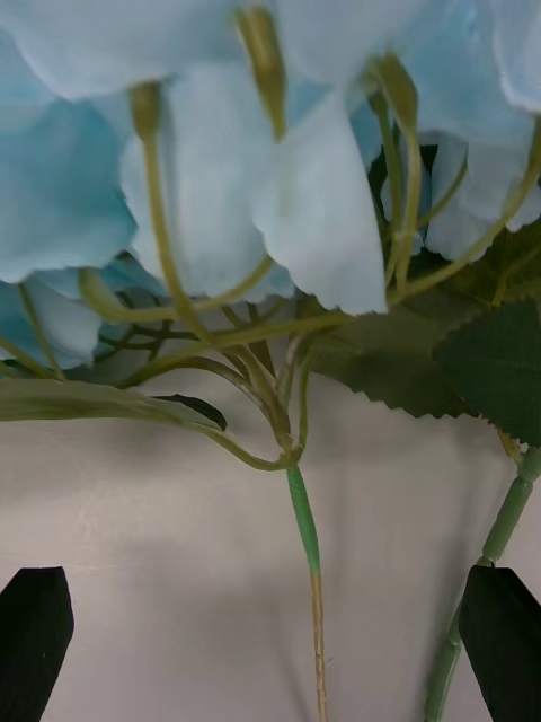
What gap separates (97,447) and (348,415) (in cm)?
7.7

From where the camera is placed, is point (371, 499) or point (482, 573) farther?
point (371, 499)

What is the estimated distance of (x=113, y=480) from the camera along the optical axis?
135mm

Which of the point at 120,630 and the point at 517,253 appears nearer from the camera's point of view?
the point at 517,253

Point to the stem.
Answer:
(303, 519)

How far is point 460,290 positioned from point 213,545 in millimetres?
108

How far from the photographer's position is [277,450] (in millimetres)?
136

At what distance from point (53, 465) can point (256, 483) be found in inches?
2.44

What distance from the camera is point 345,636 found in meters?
0.148

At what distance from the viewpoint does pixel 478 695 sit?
155mm

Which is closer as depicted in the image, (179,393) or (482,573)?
(482,573)

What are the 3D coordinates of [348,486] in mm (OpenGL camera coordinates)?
(25, -40, -139)

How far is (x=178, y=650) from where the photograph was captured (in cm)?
14.6

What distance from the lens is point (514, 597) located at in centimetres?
8.4

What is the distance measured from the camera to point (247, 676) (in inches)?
5.86

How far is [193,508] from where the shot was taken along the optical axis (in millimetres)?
138

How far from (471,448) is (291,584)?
0.240 ft

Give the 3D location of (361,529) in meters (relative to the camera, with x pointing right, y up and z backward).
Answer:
(0.030, -0.054, -0.142)
